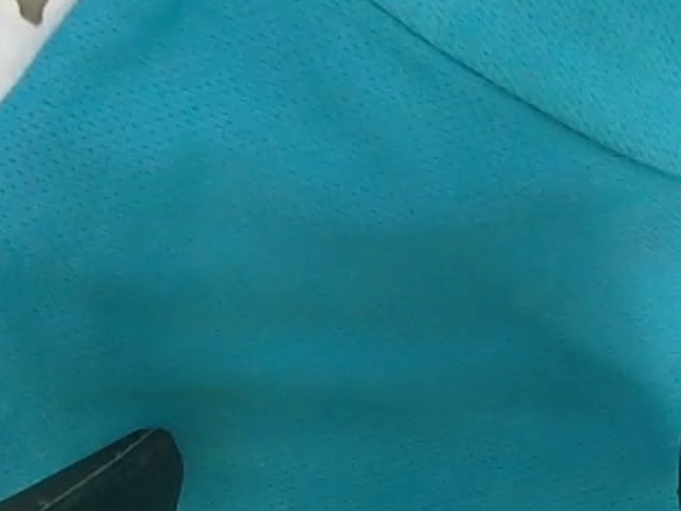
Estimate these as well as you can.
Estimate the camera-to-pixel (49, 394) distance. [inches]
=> 5.8
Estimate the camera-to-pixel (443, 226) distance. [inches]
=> 5.4
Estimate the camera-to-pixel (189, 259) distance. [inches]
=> 5.5
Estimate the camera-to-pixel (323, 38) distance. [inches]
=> 5.2
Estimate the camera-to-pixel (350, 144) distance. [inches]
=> 5.3
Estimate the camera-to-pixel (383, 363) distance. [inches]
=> 5.7
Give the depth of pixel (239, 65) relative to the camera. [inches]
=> 5.2
